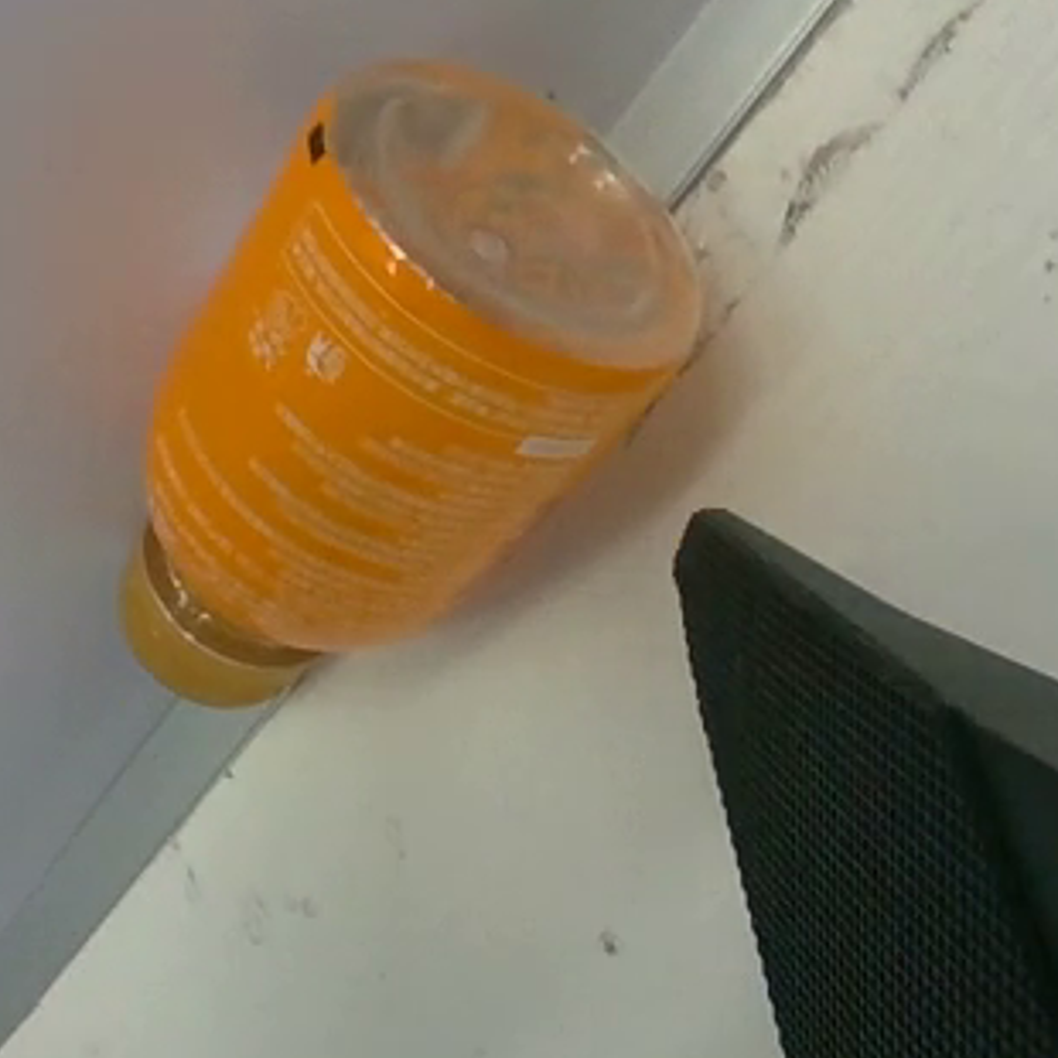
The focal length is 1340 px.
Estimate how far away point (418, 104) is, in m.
0.19
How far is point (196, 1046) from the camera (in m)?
0.25
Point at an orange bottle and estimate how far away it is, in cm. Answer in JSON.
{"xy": [404, 377], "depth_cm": 16.8}
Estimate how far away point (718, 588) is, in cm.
13.5
